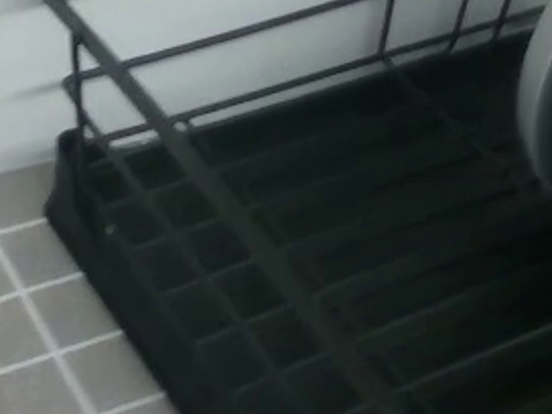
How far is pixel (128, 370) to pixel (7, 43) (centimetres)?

~16.3 centimetres.

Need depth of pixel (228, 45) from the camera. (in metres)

~0.638 metres.

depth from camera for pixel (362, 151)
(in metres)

~0.657 metres.

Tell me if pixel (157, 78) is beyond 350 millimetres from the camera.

Yes.

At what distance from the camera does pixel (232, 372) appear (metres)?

~0.539 metres.

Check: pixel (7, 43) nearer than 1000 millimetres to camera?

Yes.

